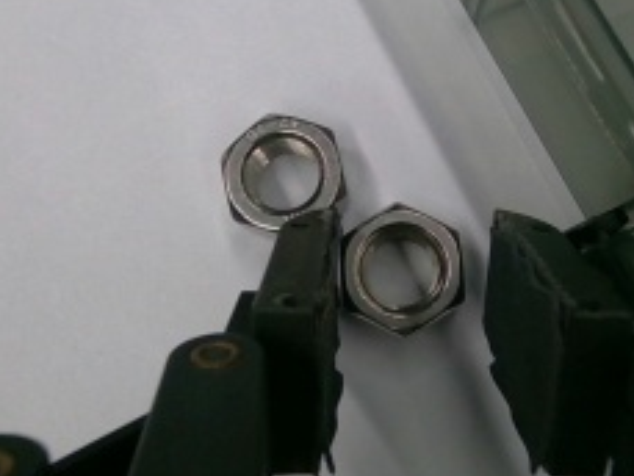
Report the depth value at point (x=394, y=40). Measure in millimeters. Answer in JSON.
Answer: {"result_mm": 117}
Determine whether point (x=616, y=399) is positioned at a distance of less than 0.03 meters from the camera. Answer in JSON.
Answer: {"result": false}
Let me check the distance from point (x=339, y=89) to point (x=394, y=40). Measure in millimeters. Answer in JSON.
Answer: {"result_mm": 15}
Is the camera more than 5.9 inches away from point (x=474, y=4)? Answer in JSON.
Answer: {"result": false}
